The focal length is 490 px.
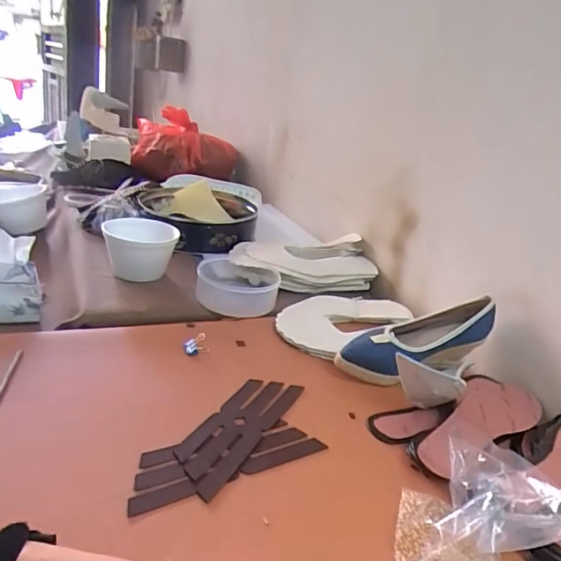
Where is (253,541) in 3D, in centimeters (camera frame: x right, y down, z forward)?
(-2.4, 23.3, 43.8)

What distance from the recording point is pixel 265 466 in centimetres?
51.9

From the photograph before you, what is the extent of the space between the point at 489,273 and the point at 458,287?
6.7 centimetres

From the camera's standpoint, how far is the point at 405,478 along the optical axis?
53.0cm

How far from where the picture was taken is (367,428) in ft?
1.966

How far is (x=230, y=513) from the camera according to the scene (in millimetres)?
462

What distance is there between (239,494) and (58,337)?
0.343m

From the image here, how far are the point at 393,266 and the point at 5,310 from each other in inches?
25.83

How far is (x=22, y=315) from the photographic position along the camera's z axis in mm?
761

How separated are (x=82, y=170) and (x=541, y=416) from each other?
118.6 cm

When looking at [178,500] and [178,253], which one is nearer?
[178,500]

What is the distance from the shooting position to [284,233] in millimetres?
1172

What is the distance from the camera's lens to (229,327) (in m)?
0.765

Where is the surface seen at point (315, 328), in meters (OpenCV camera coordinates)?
(0.055, 0.075, 0.766)

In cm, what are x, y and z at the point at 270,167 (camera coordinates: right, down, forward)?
(-2.9, -33.5, 145.6)

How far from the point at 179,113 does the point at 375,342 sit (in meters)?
1.093

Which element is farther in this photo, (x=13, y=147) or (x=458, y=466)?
(x=13, y=147)

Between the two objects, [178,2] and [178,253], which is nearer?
[178,253]

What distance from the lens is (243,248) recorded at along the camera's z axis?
0.951m

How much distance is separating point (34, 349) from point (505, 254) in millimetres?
664

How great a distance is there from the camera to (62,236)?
1.035 meters

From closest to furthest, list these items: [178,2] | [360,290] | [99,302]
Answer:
[99,302]
[360,290]
[178,2]

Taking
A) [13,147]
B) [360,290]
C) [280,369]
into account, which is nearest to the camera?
[280,369]
